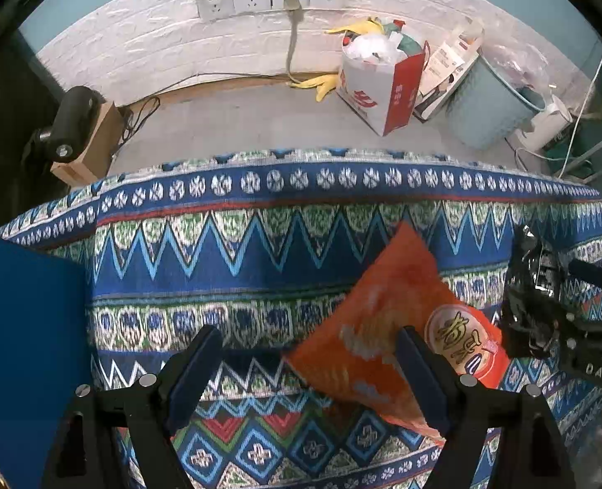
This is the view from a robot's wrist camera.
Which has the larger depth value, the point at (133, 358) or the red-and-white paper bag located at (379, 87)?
the red-and-white paper bag located at (379, 87)
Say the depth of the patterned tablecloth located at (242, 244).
about 13.9 cm
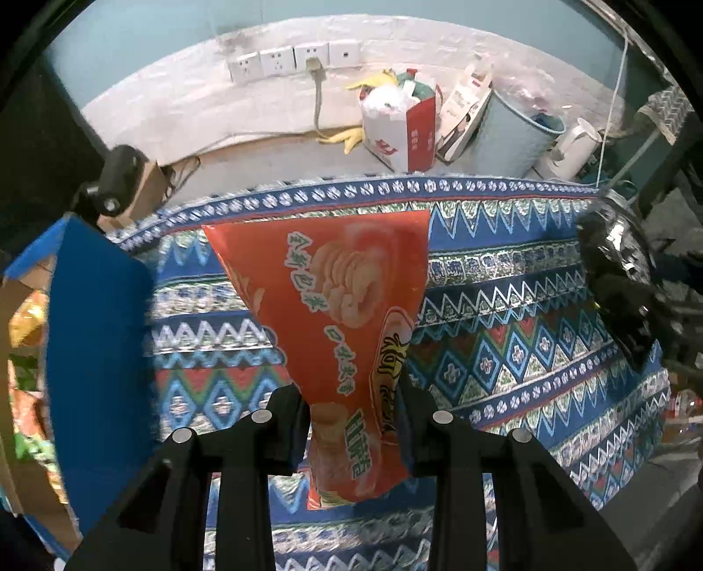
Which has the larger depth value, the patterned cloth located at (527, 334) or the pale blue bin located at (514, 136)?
the pale blue bin
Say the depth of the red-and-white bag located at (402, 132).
about 51.3 cm
